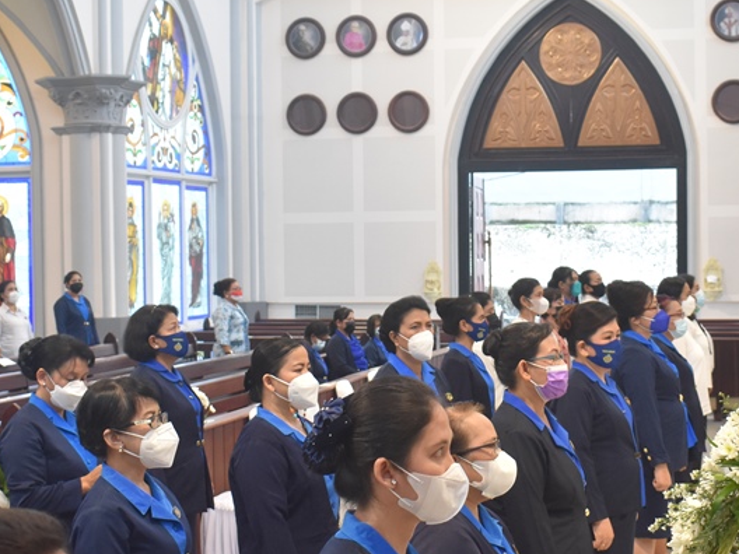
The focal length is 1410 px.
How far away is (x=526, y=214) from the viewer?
827 inches

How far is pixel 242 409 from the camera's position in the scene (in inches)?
414

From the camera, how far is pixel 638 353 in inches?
287

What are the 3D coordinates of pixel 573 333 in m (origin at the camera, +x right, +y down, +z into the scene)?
(0.85, 0.24, 5.84)

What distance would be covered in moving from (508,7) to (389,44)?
5.93 feet

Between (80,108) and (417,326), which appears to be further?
(80,108)

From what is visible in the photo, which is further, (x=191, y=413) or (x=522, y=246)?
(x=522, y=246)

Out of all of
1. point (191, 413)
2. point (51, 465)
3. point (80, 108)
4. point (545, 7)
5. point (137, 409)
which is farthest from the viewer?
point (545, 7)

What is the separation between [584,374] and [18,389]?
6.41 meters

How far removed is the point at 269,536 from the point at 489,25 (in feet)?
53.9

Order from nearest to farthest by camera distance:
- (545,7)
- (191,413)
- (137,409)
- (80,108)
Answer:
1. (137,409)
2. (191,413)
3. (80,108)
4. (545,7)

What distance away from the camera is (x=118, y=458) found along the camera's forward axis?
158 inches

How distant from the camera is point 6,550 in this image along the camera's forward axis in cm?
172

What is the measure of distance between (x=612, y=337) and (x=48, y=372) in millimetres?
2299

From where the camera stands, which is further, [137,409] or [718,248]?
[718,248]

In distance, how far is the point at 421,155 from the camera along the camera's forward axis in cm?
2050

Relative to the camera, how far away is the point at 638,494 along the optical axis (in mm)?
6057

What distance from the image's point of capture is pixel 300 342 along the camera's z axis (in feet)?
17.8

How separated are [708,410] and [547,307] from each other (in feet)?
5.65

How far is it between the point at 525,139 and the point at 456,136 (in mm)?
1011

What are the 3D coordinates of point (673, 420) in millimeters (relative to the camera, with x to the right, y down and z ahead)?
(1699, 800, 7786)

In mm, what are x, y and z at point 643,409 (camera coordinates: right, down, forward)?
(1392, 673, 7106)

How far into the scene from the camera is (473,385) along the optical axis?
8116mm
